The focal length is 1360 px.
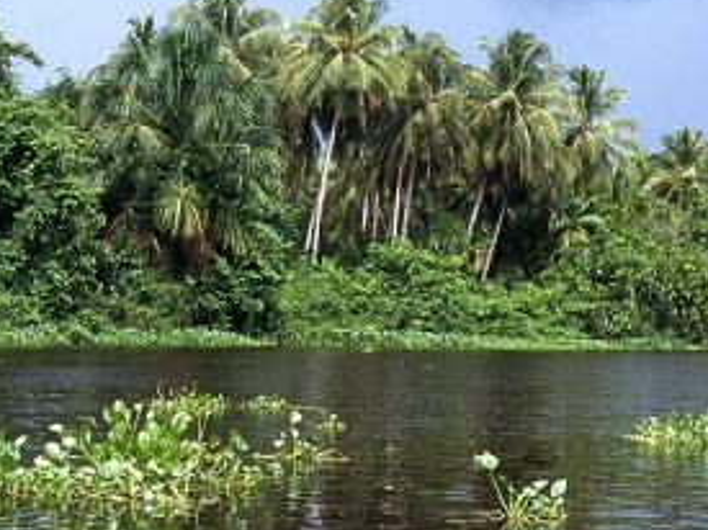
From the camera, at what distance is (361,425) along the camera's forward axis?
22.5 meters

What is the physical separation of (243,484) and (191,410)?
7743 millimetres

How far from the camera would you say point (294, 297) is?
6015cm

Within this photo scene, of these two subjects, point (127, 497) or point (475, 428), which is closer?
point (127, 497)

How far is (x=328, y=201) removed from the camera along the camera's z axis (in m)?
75.0

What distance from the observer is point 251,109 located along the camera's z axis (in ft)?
178

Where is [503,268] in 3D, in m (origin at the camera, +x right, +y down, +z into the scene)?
(7.96, 0.20, 72.31)

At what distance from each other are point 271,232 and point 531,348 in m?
12.7

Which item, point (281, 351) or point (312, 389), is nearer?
point (312, 389)

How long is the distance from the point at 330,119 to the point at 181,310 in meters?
15.0

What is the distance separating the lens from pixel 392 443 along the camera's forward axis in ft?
65.5

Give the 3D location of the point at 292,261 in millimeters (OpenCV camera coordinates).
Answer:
(-2834, -179, 63932)

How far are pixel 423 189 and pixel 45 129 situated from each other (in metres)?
26.8

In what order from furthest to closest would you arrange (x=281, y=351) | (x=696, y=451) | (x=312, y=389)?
1. (x=281, y=351)
2. (x=312, y=389)
3. (x=696, y=451)

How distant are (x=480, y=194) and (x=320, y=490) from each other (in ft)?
186

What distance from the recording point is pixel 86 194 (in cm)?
5222

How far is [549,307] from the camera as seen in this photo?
6678 cm

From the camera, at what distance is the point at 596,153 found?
236 ft

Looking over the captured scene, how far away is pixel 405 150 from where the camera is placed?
66202mm

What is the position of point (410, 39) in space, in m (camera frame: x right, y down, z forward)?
(2.87, -11.39, 68.97)

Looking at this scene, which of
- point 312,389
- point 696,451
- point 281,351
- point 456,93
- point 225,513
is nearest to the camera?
point 225,513

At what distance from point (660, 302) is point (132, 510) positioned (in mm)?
57486

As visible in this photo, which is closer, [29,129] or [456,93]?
[29,129]
